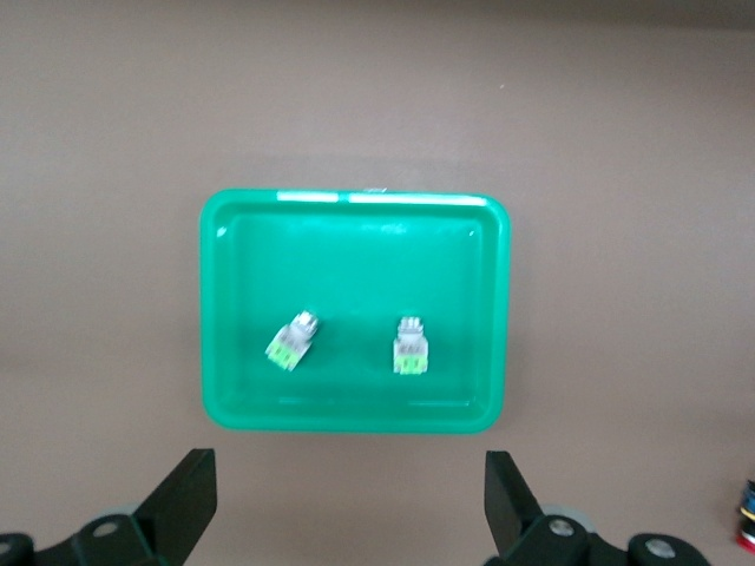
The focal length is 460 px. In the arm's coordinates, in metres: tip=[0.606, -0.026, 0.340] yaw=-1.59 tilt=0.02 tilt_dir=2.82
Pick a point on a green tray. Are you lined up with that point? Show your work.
Green tray: at (362, 260)
Spot straight below the gripper: (374, 310)
Gap right in the image ~ -0.011 m
Gap up in the image ~ 0.057 m
Image right, in the arm's axes = (cos(yaw), sin(yaw)) = (cos(-1.59), sin(-1.59)) = (-0.019, -1.000)
Image up, in the arm's axes = (-sin(yaw), cos(yaw)) = (1.000, -0.019)
Move = gap right * image right + gap up * image up = -0.011 * (-0.019, -1.000) + 0.057 * (1.000, -0.019) = (0.057, 0.010) m
New position = tip + move = (0.606, -0.026) + (0.057, 0.010) = (0.663, -0.016) m
Distance to move = sqrt(0.057**2 + 0.010**2) = 0.058 m
Lined up (within 0.02 m)? 0.058 >= 0.02, so no
